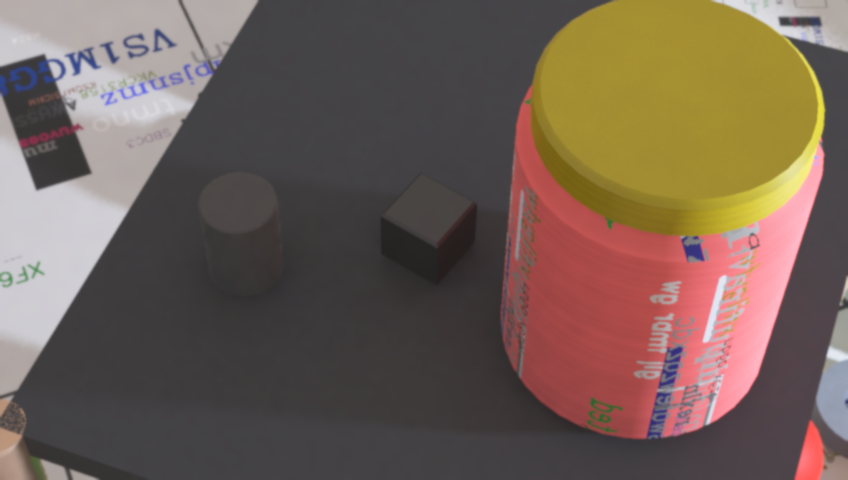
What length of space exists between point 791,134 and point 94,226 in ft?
2.489

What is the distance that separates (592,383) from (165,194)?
17.5 centimetres

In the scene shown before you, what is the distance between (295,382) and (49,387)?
79 mm

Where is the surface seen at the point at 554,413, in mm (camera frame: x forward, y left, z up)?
(510, -42, -55)

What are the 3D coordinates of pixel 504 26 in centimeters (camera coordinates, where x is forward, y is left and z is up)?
(61.4, -3.1, 8.2)

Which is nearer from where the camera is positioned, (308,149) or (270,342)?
(270,342)

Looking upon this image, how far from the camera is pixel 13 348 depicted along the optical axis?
1.047 meters

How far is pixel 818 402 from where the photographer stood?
1005 mm

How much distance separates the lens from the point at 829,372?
101.9 centimetres

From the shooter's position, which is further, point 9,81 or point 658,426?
point 9,81

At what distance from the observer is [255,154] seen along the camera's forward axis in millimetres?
574

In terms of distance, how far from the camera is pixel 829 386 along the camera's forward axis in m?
1.012

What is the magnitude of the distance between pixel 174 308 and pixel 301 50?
12.5cm

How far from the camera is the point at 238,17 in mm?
1234

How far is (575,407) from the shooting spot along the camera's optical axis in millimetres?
494

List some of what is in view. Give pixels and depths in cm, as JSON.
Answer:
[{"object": "jar", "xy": [656, 212], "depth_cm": 41.4}]

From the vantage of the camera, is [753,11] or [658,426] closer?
[658,426]

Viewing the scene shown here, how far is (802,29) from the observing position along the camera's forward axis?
4.039 ft
